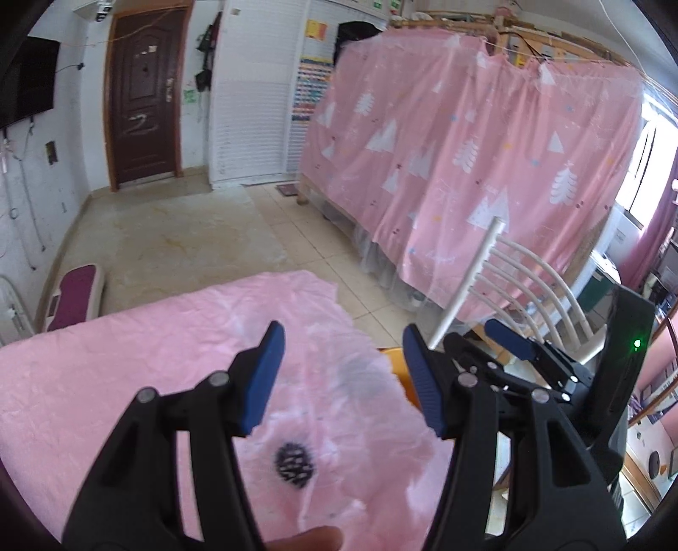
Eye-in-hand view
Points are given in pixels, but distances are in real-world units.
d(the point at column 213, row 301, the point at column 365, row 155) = 141.9 centimetres.
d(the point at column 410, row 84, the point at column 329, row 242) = 116.7 centimetres.
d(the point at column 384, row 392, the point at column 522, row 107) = 121.5 centimetres.
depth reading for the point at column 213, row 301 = 29.3 centimetres.
